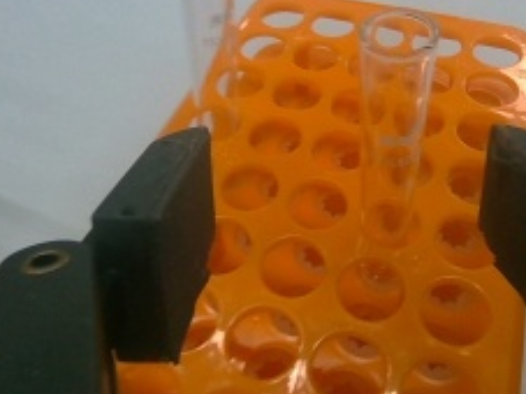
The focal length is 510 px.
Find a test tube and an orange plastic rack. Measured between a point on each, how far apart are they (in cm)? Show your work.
Test tube: at (399, 33), depth ≈ 10.1 cm
Orange plastic rack: at (351, 348), depth ≈ 12.9 cm
Gap in the image plane ≈ 7.4 cm
Depth gap = 12.9 − 10.1 = 2.8 cm
Total distance = √(gap in the image plane² + depth gap²) = √(7.4² + 2.8²) = 7.9 cm
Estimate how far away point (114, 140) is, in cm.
24.1
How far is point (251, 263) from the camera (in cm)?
14.3
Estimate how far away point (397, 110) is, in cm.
10.7
